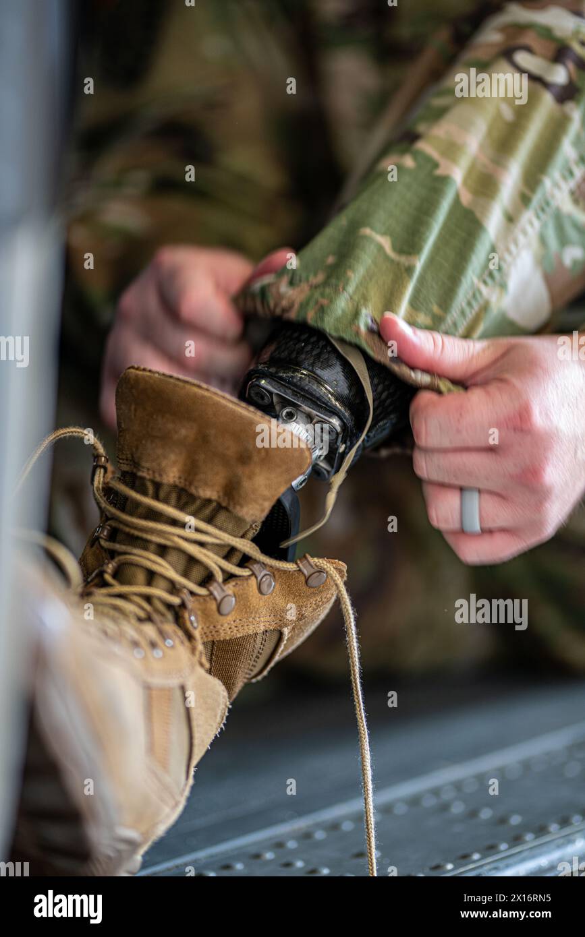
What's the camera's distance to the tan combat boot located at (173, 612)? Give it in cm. 64.4 centimetres
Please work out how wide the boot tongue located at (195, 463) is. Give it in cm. 10.7 centimetres
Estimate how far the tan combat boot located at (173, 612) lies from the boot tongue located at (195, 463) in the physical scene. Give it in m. 0.076 metres
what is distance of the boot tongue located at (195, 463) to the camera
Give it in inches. 25.3 inches
